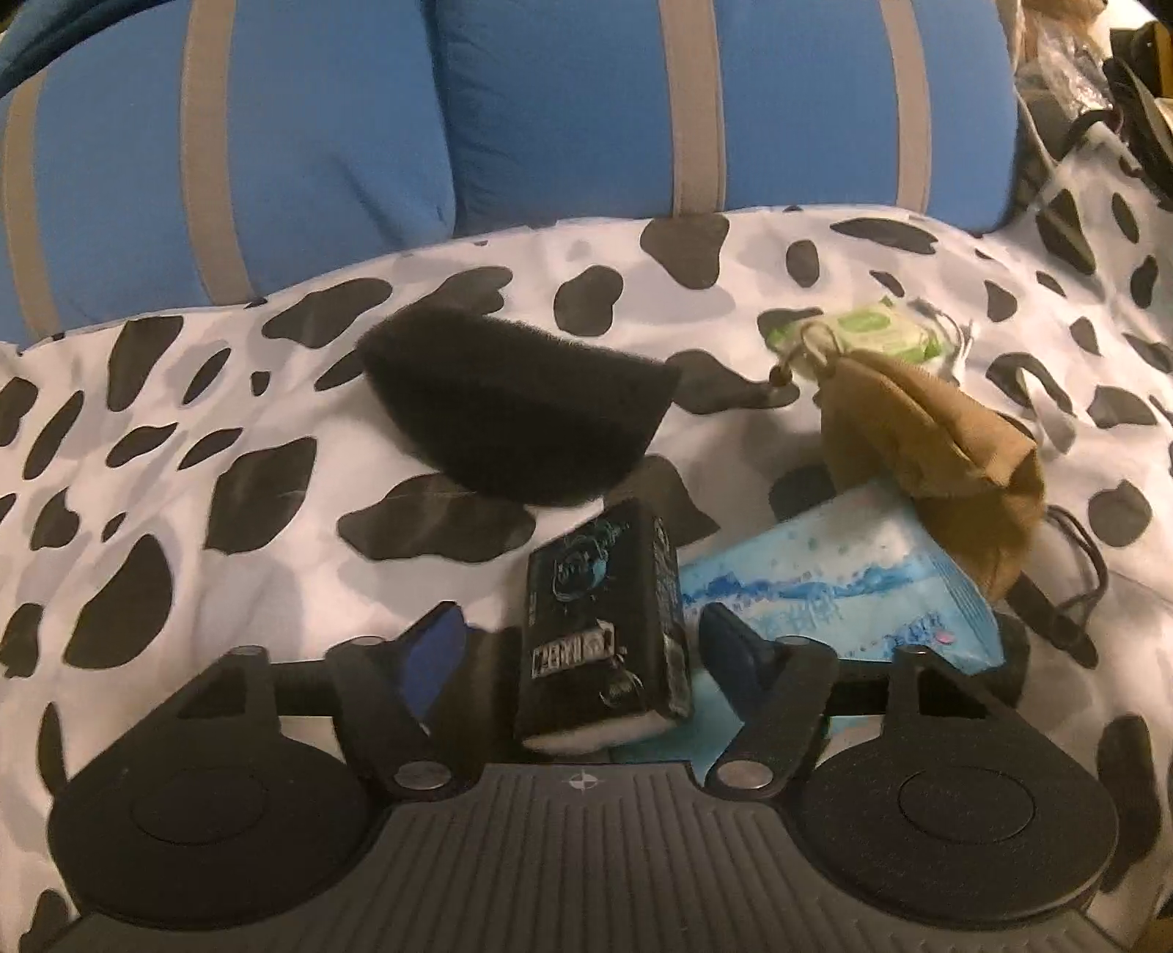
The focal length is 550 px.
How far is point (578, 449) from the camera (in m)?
0.197
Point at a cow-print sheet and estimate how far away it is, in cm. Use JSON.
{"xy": [210, 484], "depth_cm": 24.0}
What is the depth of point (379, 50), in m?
0.296
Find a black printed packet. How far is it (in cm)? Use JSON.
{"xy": [605, 649], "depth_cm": 14.3}
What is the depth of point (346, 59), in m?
0.288
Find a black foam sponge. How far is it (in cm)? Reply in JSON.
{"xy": [523, 415], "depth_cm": 19.4}
